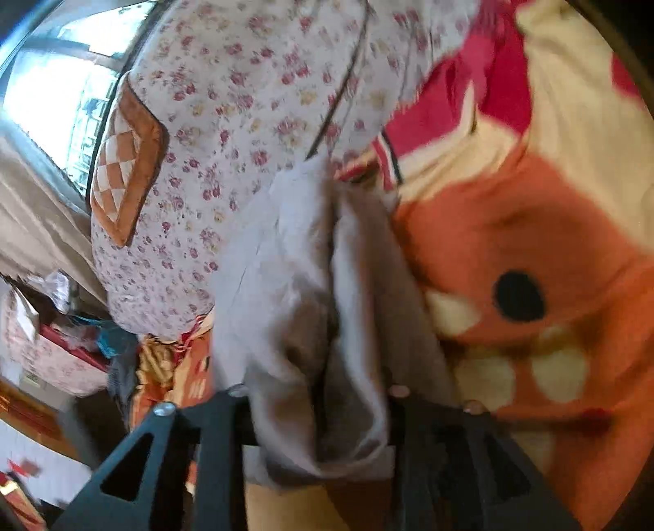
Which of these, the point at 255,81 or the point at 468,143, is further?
the point at 255,81

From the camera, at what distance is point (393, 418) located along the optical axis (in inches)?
2.89

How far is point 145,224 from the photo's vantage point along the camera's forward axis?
514 millimetres

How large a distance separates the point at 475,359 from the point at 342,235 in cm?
8.8

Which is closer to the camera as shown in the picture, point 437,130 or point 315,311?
point 315,311

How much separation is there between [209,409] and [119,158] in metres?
0.63

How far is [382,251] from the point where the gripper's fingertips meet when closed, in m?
0.06

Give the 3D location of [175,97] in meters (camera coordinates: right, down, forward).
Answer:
(-0.269, -0.345, 0.325)

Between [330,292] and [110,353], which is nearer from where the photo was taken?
[330,292]

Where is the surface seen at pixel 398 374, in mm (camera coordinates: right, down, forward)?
(36, 42, 99)

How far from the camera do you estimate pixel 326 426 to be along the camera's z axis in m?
0.09

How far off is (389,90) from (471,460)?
37.0 centimetres

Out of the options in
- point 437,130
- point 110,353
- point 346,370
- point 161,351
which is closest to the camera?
point 346,370

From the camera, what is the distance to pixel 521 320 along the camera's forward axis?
0.08m

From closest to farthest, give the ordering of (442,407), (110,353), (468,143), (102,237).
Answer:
1. (442,407)
2. (468,143)
3. (102,237)
4. (110,353)

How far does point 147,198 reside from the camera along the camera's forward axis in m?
0.47

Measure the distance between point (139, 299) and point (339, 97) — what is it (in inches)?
32.99

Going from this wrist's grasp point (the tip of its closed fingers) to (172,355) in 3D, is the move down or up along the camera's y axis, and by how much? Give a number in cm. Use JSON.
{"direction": "down", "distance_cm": 21.6}

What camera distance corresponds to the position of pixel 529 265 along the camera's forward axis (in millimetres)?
91

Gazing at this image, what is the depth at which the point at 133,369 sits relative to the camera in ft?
2.11

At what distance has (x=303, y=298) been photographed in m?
0.11

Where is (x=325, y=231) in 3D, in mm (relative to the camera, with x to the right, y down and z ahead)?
(5, -24, 129)

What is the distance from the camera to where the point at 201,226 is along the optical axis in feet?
1.50

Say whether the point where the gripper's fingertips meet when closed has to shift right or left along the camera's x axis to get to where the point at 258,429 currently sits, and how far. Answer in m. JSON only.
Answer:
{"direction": "left", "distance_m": 0.021}

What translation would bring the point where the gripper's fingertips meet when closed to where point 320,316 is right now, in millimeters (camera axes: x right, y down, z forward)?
(1, -20, -24)

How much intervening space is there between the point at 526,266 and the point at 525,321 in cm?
3.1

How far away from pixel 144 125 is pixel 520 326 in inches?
24.23
